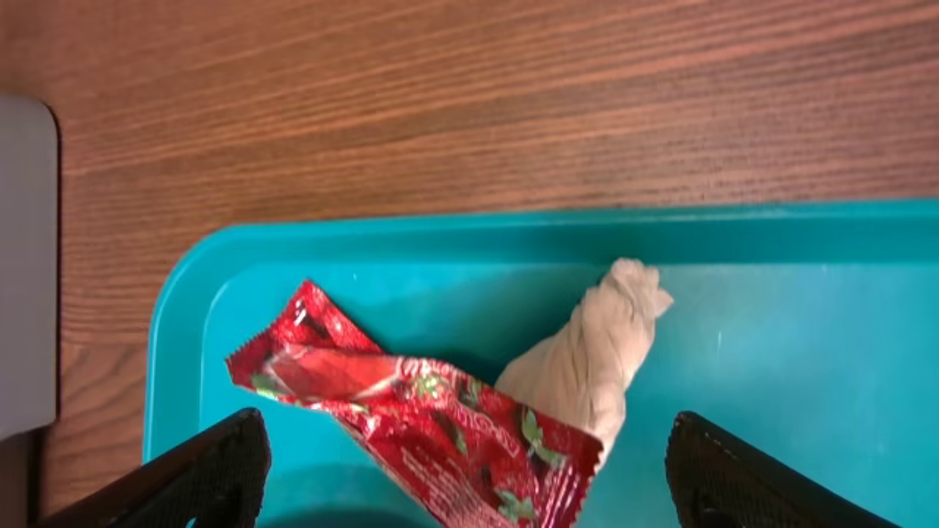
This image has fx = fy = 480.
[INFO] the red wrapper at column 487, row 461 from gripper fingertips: 0.05 meters
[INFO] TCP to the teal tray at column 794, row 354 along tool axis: 0.05 meters
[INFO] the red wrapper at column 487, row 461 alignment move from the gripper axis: Right 0.01 meters, down 0.04 meters
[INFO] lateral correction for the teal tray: Right 0.10 meters
